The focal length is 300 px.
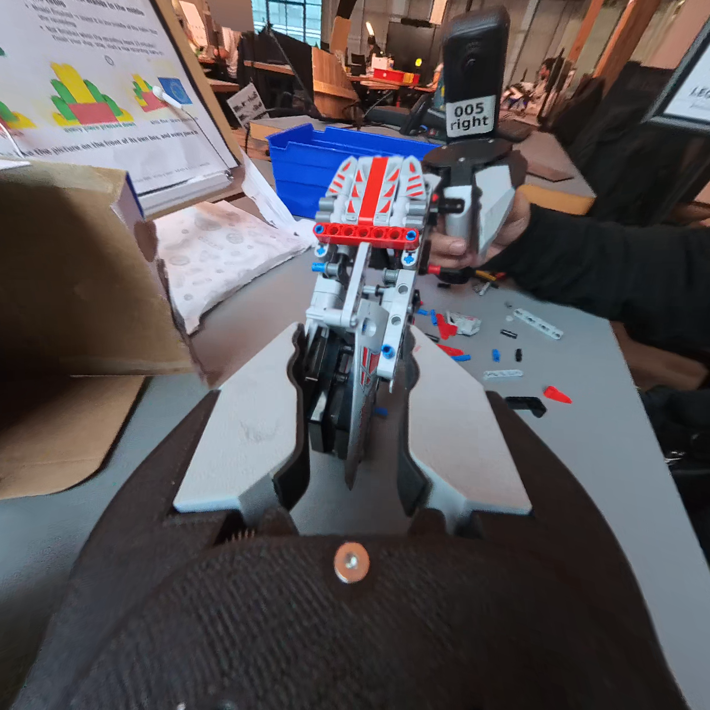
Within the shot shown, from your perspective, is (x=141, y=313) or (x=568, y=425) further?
(x=568, y=425)

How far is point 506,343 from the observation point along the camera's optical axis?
0.307 m

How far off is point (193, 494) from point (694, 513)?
334 mm

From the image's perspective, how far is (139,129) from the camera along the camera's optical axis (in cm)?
28.5

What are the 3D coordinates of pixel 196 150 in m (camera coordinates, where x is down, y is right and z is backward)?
(-0.230, -0.178, -0.335)

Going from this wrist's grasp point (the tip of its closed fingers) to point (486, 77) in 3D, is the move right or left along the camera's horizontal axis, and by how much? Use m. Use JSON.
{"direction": "right", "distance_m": 0.102}

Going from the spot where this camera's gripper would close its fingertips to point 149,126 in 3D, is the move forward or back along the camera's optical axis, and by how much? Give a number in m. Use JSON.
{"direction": "forward", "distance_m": 0.141}

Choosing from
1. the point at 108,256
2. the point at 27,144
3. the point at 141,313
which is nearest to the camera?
the point at 108,256

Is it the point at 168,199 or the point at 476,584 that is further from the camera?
the point at 168,199

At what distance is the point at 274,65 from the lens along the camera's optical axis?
8.426 feet

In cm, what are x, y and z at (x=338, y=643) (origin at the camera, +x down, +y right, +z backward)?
(4.0, -0.2, -4.2)

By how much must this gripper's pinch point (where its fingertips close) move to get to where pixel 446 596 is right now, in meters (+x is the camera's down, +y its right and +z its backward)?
(0.052, 0.014, 0.106)

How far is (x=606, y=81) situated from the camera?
250.3 cm

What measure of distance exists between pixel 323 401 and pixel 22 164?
15.5 centimetres

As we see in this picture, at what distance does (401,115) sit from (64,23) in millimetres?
903

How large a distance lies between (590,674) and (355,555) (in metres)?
0.034

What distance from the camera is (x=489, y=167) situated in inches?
9.49

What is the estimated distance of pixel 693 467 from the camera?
0.845ft

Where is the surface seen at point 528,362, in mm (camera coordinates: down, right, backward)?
(7, 169, -289)

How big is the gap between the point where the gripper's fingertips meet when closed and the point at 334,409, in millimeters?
44

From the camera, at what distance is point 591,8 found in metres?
4.114

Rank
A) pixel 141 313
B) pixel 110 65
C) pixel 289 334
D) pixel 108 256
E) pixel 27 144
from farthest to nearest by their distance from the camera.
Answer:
pixel 110 65 > pixel 27 144 > pixel 141 313 > pixel 108 256 > pixel 289 334

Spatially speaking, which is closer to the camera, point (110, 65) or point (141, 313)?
point (141, 313)

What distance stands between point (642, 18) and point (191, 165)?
3.955m

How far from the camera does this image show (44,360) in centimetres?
20.1

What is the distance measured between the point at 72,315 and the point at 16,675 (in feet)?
0.545

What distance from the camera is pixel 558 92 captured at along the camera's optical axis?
345.5 centimetres
